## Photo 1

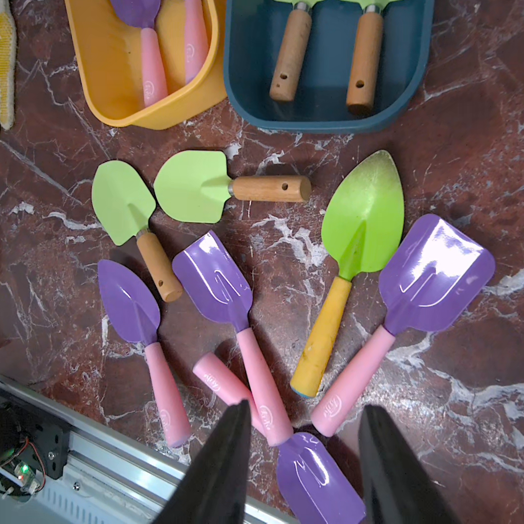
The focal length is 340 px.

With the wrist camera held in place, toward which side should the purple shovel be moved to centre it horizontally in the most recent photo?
left
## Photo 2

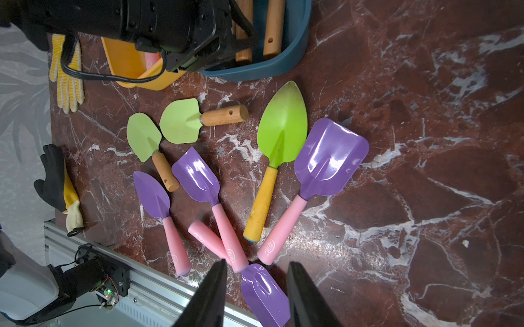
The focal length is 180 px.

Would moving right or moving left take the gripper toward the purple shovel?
left
